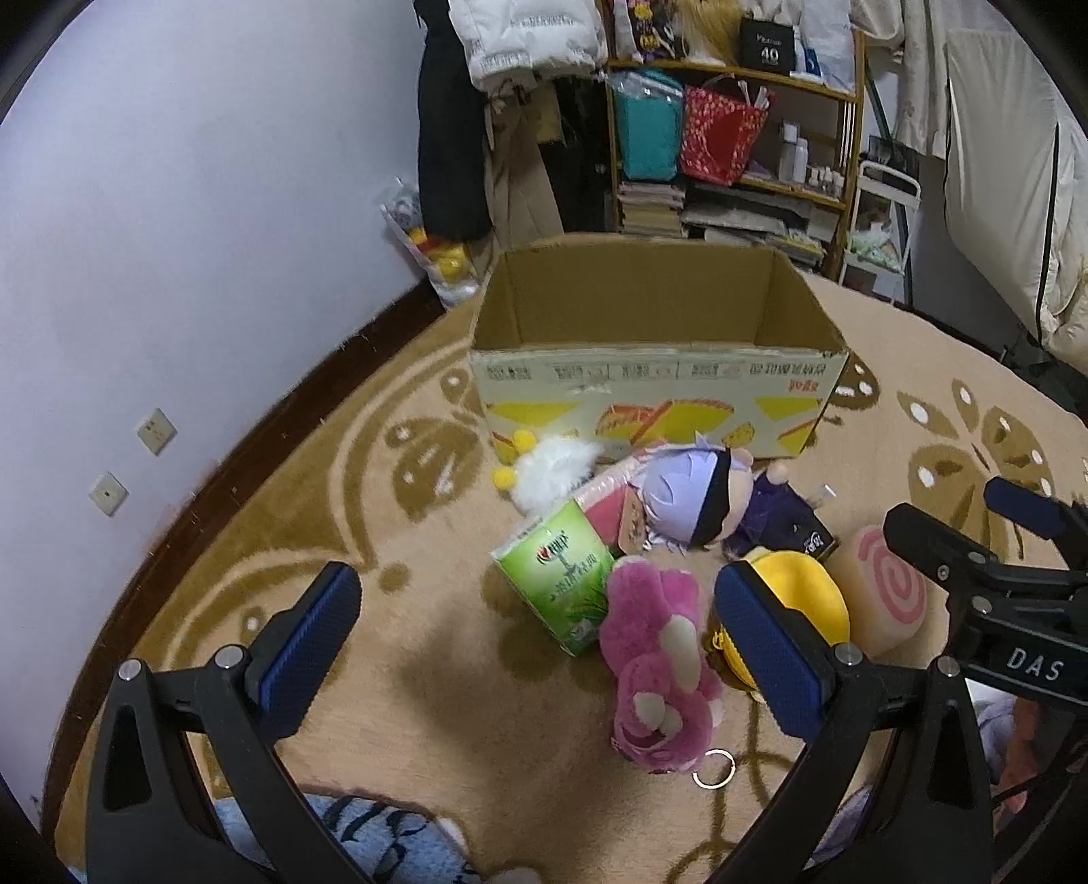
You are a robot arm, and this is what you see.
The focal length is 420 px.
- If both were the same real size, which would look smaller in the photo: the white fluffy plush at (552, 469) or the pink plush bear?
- the white fluffy plush
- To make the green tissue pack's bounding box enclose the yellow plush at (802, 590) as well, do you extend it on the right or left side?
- right
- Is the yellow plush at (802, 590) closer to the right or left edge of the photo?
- right
